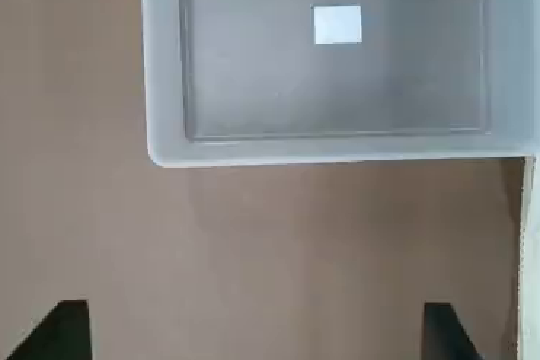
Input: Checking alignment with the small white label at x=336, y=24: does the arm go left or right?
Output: Right.
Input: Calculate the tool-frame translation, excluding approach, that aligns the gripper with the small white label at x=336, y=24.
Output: Right 0.05 metres, up 0.10 metres.
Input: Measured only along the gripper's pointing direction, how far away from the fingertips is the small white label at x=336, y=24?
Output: Approx. 0.42 metres.
